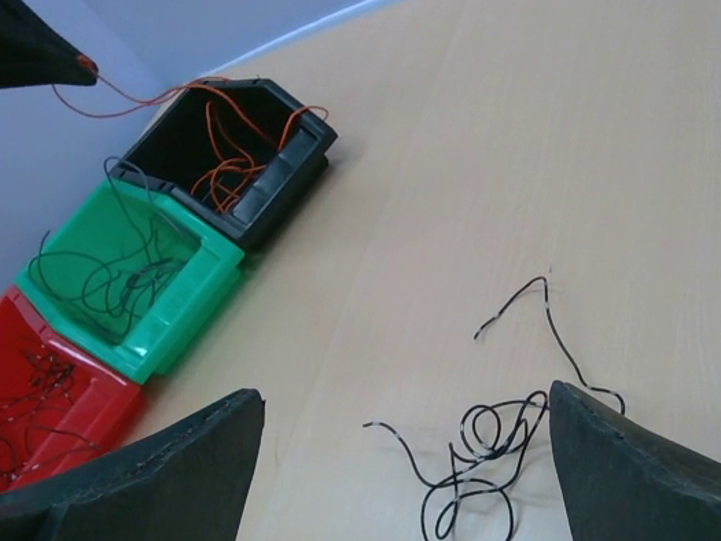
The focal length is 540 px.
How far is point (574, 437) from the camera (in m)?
0.12
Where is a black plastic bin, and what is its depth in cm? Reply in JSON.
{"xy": [175, 153], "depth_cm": 51.1}
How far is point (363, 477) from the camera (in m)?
0.28
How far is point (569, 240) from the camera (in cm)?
30.1
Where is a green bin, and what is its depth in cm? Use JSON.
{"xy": [135, 273], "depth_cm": 49.0}
